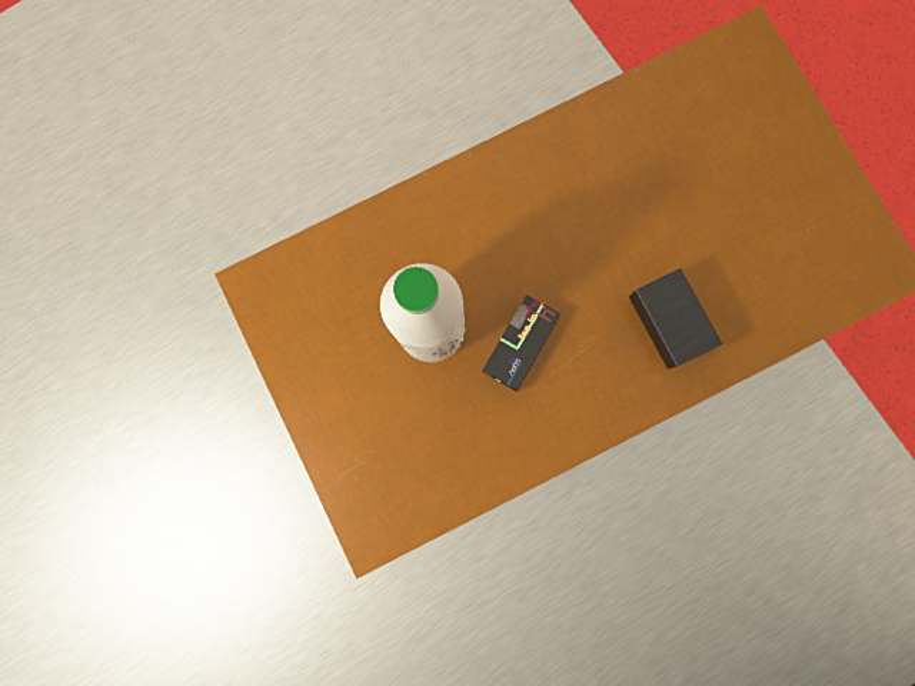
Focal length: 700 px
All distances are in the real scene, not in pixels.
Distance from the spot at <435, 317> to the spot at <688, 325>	24 centimeters
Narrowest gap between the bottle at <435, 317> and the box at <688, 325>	15 centimeters
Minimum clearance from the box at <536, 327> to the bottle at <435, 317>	3 centimeters
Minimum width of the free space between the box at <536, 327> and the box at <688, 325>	7 centimeters
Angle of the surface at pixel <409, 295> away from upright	90 deg
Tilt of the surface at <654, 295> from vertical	90 deg
